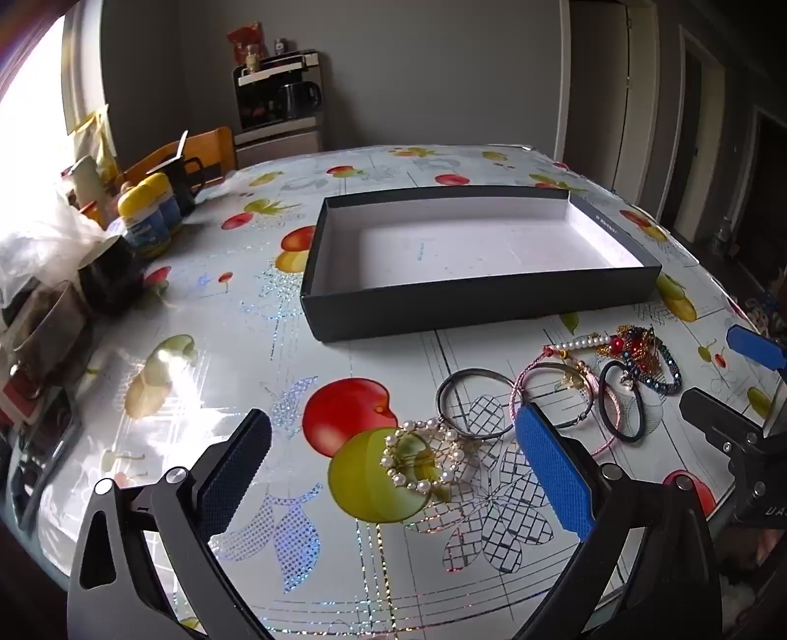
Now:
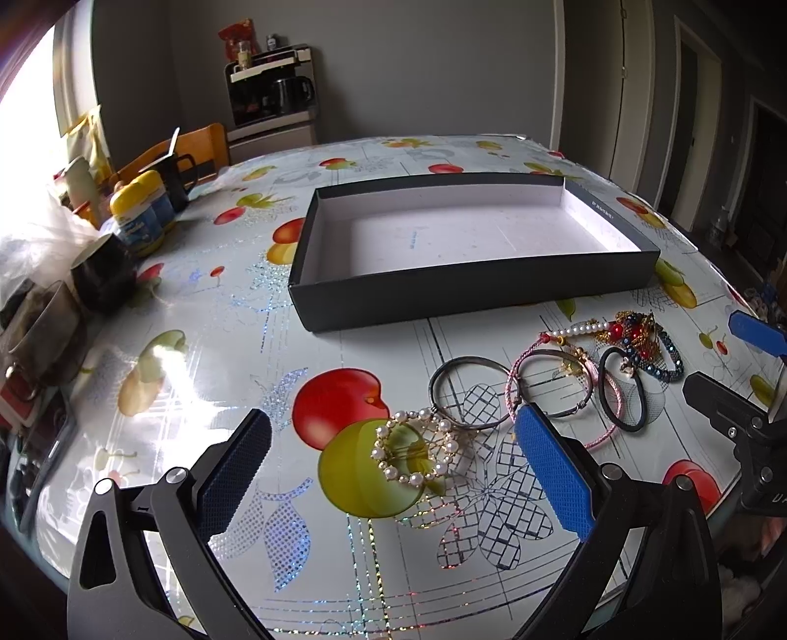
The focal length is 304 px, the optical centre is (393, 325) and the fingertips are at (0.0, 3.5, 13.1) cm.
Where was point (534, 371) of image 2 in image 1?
[537, 383]
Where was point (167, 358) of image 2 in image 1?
[174, 363]
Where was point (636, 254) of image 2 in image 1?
[638, 269]
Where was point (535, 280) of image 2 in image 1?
[540, 295]
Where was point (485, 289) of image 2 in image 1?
[492, 303]
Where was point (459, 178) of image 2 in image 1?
[465, 191]
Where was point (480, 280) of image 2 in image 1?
[486, 293]
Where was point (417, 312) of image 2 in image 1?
[424, 324]
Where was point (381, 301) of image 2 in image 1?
[390, 313]
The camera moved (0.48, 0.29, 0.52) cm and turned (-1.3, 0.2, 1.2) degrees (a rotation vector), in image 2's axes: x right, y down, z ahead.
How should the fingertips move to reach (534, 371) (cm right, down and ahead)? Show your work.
Match in image 1: (537, 383)
Lens distortion: small
Without the rotation = (537, 383) rotated by (1.3, -0.2, -1.2) degrees = (536, 373)
Disparity in x = 536 − 534 = 2 px, too small to triangulate
Estimated depth ≈ 16.3 cm
Right of the camera ≈ 8.3 cm
Down from the camera ≈ 2.7 cm
Offset = (right, down, depth) − fingertips = (8.3, 2.7, 16.3) − (0.0, 3.5, 13.1) = (8.3, -0.8, 3.2) cm
Between the fingers? no
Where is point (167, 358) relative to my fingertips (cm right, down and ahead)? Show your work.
Match in image 1: (174, 363)
Lens distortion: too large to triangulate
Estimated depth ≈ 18.8 cm
Right of the camera ≈ -17.6 cm
Down from the camera ≈ 2.6 cm
Offset = (right, down, depth) − fingertips = (-17.6, 2.6, 18.8) − (0.0, 3.5, 13.1) = (-17.6, -0.9, 5.7) cm
Between the fingers? no
